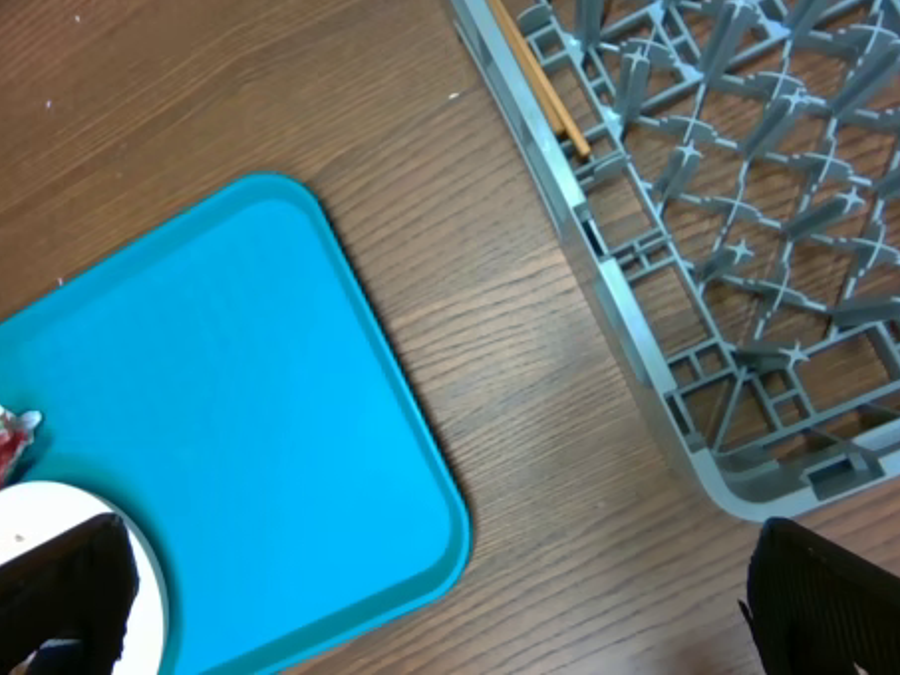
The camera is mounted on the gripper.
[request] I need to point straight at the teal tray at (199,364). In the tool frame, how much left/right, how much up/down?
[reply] 171 mm left, then 149 mm down.
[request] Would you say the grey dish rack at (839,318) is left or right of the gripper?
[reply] Right.
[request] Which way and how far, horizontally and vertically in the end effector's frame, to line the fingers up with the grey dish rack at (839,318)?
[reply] 221 mm right, then 79 mm down.
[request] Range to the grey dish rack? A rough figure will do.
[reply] 356 mm.
